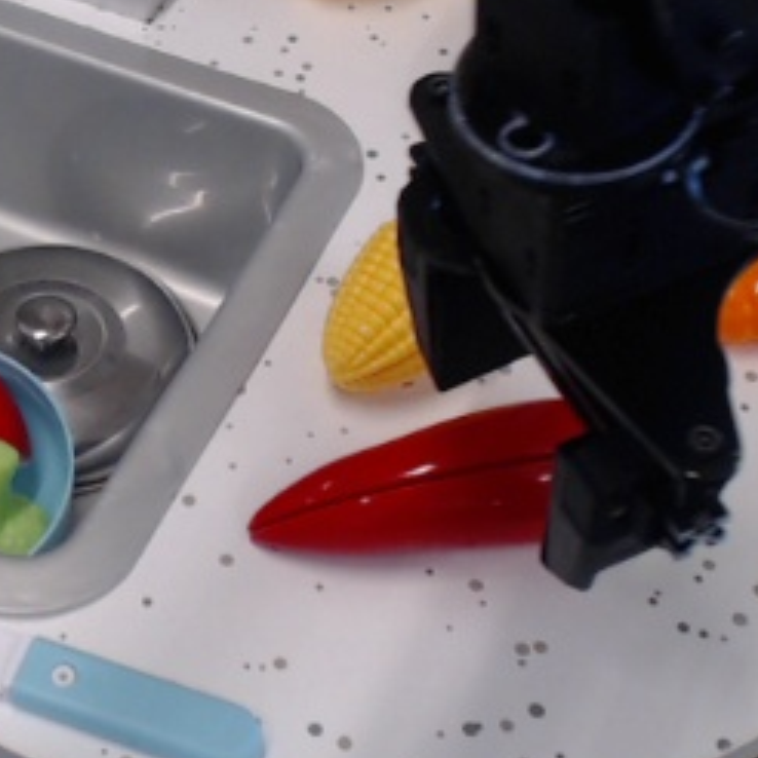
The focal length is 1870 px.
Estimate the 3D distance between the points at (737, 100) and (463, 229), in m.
0.077
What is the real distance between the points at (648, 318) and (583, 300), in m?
0.014
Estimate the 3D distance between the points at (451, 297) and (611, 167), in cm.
9.2
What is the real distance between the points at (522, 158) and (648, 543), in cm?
11.1
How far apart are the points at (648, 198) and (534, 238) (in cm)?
2.0
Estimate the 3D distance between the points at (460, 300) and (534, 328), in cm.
5.2
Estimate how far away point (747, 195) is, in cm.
32.0
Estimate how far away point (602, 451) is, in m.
0.330
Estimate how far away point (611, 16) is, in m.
0.269
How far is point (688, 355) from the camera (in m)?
0.324
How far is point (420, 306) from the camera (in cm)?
38.7
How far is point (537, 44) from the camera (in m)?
0.287
